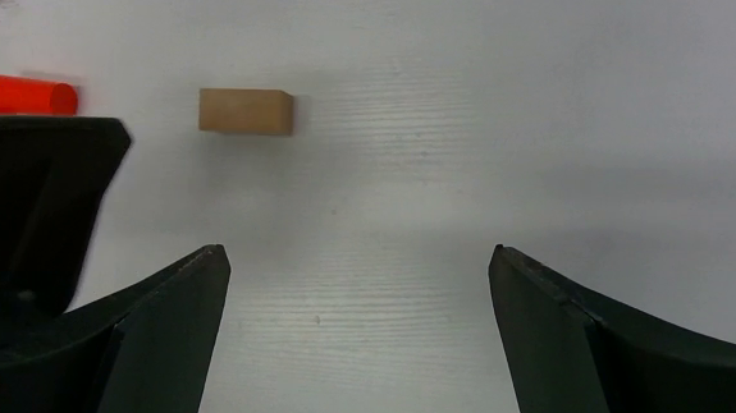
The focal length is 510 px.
If the tan block at (233, 111) rolls and bumps the red cylinder at (31, 96), does the red cylinder at (31, 96) get pushed right or left as the camera sees it?

left

Scanning the image like a line of English text, which would you come to first, the tan block at (233, 111) or the red cylinder at (31, 96)?

the red cylinder

